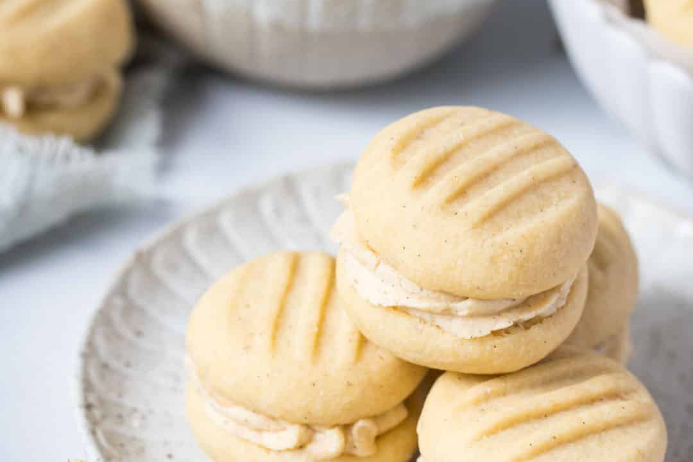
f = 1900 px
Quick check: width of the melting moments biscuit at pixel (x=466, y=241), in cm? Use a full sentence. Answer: The true width of the melting moments biscuit at pixel (x=466, y=241) is 4.6 centimeters.
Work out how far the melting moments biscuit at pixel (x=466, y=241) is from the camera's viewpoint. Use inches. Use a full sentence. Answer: Seen from the camera, the melting moments biscuit at pixel (x=466, y=241) lies at a depth of 12.7 inches.
